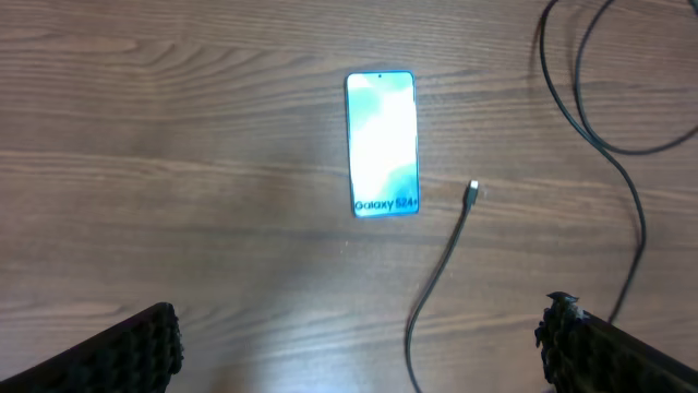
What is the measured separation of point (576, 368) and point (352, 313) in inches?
13.61

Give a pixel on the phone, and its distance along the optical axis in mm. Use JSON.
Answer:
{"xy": [381, 142], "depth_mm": 388}

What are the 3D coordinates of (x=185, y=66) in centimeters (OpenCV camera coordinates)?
(-17.4, -13.9, 37.2)

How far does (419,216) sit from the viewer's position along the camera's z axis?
40.7cm

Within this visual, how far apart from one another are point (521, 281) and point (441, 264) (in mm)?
103

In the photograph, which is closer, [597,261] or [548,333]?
[548,333]

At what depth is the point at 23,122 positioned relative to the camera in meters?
0.363

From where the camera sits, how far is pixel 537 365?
434mm

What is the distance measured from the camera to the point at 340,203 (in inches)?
15.65

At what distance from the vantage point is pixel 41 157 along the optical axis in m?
0.367

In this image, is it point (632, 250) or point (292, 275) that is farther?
point (632, 250)

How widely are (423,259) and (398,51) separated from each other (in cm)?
23.5

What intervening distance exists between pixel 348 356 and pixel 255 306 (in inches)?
4.83

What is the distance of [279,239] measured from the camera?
0.395 metres

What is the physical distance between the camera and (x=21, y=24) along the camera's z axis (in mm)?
356

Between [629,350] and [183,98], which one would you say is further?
[183,98]

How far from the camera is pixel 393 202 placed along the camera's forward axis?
15.53 inches

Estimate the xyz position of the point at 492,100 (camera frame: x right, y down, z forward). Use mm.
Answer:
(162, -110, 403)
